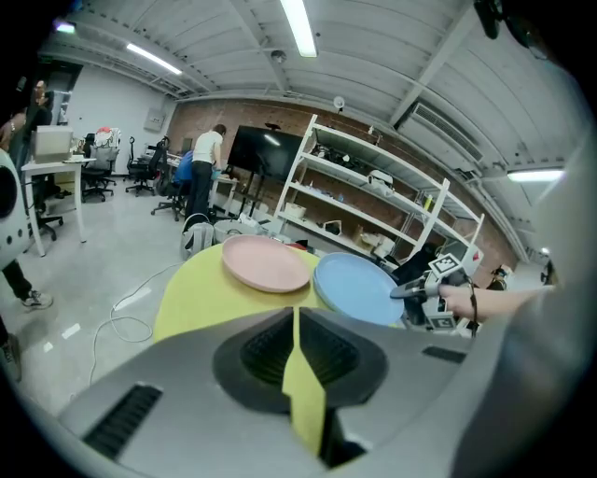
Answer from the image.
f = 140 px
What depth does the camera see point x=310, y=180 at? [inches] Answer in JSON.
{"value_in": 90}

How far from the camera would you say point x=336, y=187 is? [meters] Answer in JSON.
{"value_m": 2.24}

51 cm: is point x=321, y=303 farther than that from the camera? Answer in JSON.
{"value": false}

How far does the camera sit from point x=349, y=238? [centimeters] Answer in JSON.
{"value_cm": 204}

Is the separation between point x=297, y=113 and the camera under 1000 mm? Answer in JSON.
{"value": false}

